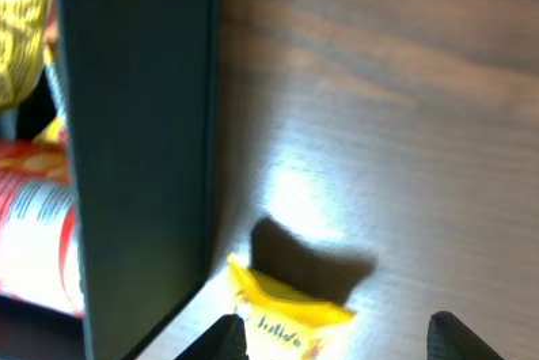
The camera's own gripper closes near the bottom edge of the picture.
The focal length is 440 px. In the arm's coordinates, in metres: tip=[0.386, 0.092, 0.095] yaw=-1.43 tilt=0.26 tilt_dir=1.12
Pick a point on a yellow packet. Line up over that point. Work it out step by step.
Yellow packet: at (274, 359)
Where the gripper would land: (384, 198)
Gap right in the picture ~ -0.043 m
Gap up in the picture ~ -0.071 m
Picture right, in the arm's axes = (cos(yaw), sin(yaw)) = (cos(-1.43), sin(-1.43)) = (0.140, -0.990)
Picture up, in the arm's axes = (-sin(yaw), cos(yaw)) = (0.990, 0.140)
Move = gap right * picture right + gap up * picture up = -0.043 * (0.140, -0.990) + (-0.071) * (0.990, 0.140) = (-0.076, 0.033) m
Goal = tip + move = (0.386, 0.092) + (-0.076, 0.033) = (0.310, 0.125) m
Distance to move = sqrt((-0.076)**2 + 0.033**2) = 0.083 m
Lined up before the move (within 0.02 m)? 0.083 >= 0.02, so no
